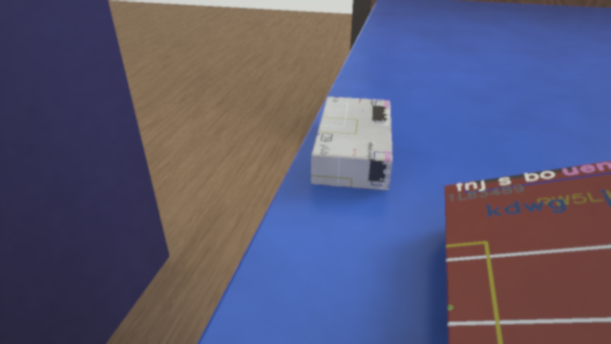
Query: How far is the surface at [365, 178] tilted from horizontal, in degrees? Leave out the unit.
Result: 90
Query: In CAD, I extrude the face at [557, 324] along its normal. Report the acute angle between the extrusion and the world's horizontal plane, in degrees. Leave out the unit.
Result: 69
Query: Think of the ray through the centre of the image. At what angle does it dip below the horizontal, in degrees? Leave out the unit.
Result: 33
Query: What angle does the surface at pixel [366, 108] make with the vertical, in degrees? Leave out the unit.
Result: 90
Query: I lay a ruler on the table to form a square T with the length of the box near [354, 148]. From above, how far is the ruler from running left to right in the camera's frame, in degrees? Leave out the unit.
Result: 9
